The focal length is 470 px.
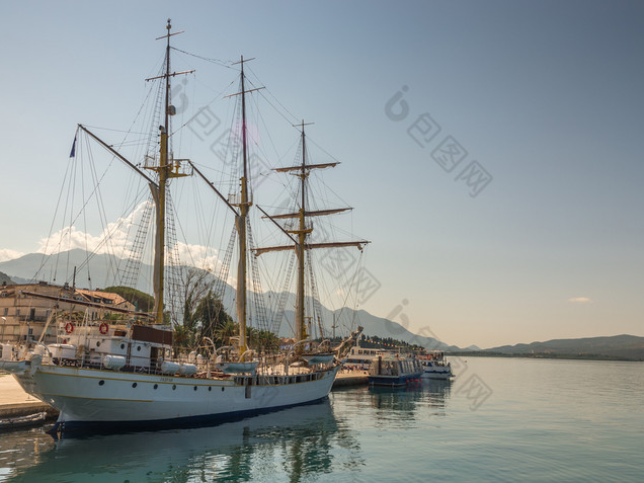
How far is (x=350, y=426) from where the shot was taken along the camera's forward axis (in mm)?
35428

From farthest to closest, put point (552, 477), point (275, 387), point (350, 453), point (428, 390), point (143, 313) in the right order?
point (428, 390) > point (275, 387) > point (143, 313) > point (350, 453) > point (552, 477)

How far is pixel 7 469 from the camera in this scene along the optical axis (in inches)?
788

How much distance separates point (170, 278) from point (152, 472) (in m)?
19.1

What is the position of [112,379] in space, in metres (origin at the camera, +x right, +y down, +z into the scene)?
(-12.38, 8.16, 27.66)

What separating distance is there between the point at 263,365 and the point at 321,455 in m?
18.5

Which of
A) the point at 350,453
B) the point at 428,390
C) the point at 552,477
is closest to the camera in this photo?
the point at 552,477

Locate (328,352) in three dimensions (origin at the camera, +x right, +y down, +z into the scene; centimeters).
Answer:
(71, 1207, 5053)

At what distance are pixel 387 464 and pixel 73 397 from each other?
17904 millimetres

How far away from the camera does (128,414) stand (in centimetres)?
2873

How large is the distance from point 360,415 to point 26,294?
92.7 feet

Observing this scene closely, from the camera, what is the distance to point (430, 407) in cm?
4959

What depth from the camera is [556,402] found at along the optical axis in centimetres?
5831

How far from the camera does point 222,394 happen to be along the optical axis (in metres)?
35.2

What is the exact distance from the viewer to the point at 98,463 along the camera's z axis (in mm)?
21988

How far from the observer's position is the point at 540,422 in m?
40.1

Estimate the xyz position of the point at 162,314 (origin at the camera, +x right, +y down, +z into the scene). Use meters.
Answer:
(-11.92, 5.46, 34.93)

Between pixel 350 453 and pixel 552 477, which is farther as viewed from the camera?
pixel 350 453

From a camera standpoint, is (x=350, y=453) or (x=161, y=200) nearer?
(x=350, y=453)

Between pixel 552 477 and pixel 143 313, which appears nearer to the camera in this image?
pixel 552 477

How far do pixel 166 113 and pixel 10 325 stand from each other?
57.7 meters

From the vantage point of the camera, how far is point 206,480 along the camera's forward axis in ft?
67.0

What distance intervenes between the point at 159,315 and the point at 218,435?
32.7ft
